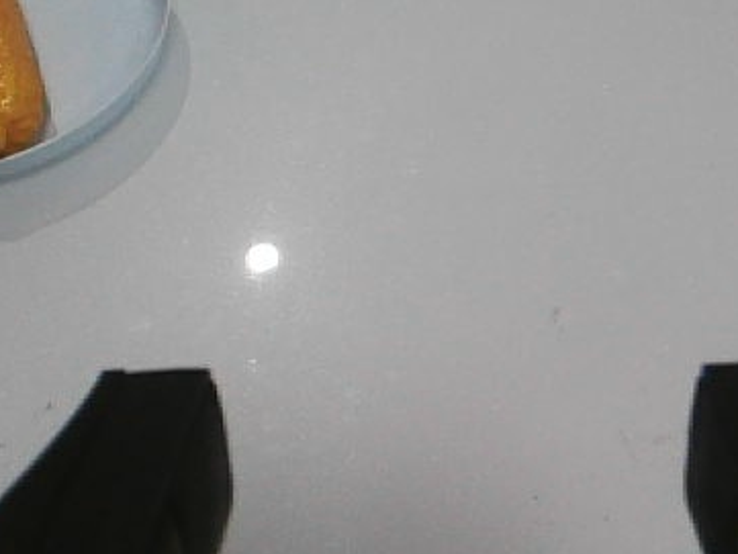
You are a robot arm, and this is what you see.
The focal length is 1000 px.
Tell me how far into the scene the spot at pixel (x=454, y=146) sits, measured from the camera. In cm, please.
~45.4 cm.

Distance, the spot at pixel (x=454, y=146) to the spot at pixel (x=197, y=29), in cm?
~15.1 cm.

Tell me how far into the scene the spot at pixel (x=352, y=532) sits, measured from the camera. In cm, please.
~36.9 cm.

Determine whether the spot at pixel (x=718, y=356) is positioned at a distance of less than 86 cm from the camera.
Yes.

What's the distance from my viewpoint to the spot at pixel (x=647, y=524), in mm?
~362 mm.

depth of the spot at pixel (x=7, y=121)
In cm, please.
~44.5 cm.

